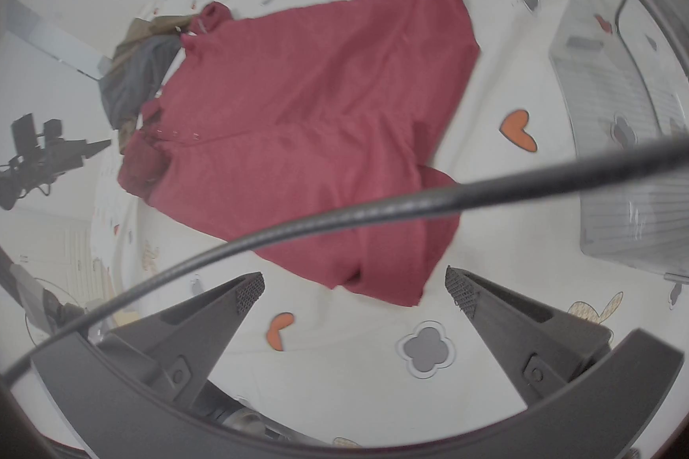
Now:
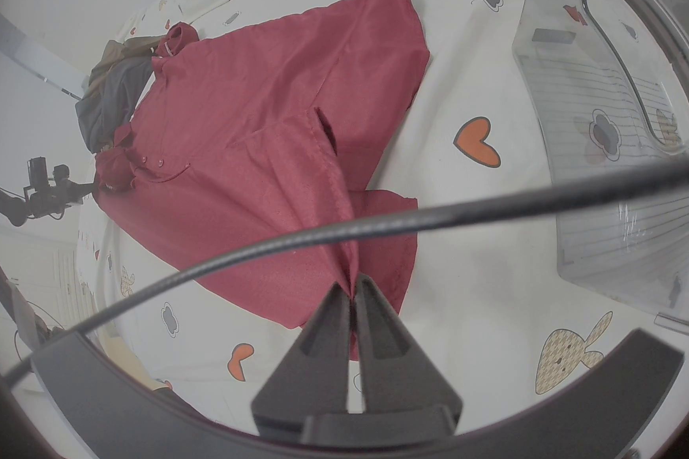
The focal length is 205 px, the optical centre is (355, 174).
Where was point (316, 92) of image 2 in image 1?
[373, 75]
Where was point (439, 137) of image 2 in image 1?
[486, 124]
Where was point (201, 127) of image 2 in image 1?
[246, 102]
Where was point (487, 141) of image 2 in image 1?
[526, 130]
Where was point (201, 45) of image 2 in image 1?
[240, 23]
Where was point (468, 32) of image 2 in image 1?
[510, 32]
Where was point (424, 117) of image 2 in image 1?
[474, 105]
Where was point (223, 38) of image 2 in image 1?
[265, 18]
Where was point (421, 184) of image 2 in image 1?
[471, 164]
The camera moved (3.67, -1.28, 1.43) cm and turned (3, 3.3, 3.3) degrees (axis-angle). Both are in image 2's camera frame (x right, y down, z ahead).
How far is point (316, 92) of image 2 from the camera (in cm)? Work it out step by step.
Match in image 1: (373, 75)
Lens distortion: too large to triangulate
Depth by eye ≈ 17.9 cm
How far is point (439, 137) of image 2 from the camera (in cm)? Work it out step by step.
Match in image 1: (486, 124)
Lens distortion: too large to triangulate
Depth by eye ≈ 14.8 cm
